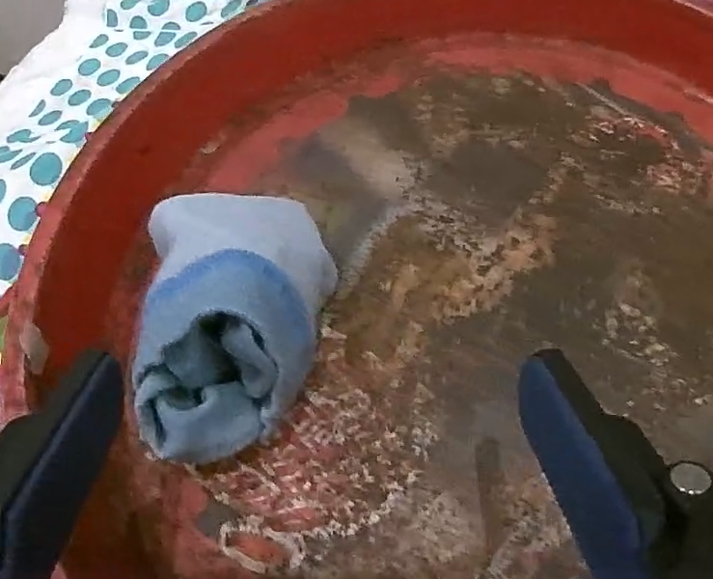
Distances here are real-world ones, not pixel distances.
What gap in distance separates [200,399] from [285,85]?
5.88 inches

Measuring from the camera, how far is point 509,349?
0.599ft

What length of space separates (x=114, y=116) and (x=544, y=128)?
16.8cm

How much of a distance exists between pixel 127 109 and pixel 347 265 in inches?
3.75

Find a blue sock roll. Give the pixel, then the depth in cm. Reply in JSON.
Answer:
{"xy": [226, 314], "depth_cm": 14.1}

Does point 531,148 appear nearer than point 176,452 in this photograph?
No

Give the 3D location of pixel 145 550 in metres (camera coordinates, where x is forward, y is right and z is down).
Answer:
(0.151, -0.058, 0.077)

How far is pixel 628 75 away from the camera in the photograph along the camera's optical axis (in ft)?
0.802

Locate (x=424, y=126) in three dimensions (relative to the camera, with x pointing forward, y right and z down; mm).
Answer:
(233, 28, -65)

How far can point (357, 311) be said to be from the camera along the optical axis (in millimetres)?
192

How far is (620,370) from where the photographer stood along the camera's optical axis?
6.93 inches

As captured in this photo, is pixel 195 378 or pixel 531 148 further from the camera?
pixel 531 148

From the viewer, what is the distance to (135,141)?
0.645ft

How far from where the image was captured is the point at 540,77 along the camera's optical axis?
0.246m

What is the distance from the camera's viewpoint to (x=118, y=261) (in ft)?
0.644

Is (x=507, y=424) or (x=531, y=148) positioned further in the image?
(x=531, y=148)

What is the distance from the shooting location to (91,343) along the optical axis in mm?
179

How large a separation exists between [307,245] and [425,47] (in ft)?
0.451
